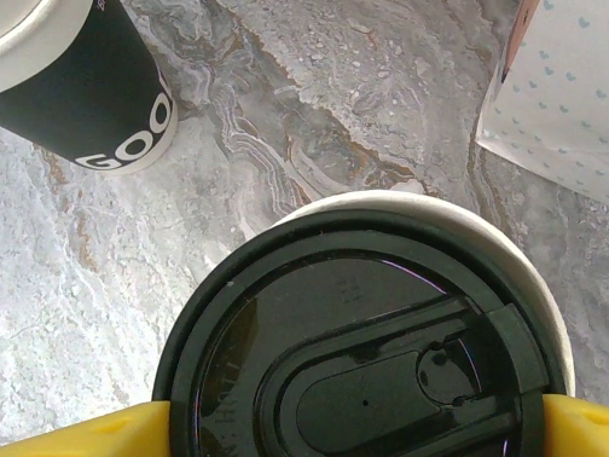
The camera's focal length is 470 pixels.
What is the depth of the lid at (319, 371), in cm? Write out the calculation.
Real size: about 7.9 cm
Edges: (158, 373), (559, 370)
Size in pixels = sqrt((559 - 158)^2 + (373 - 370)^2) = 401 px
Distance from the camera = focal length * real size / size in pixels = 470 * 7.9 / 401 = 9.3 cm
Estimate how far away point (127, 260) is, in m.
0.240
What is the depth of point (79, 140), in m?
0.206
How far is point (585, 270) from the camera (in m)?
0.220
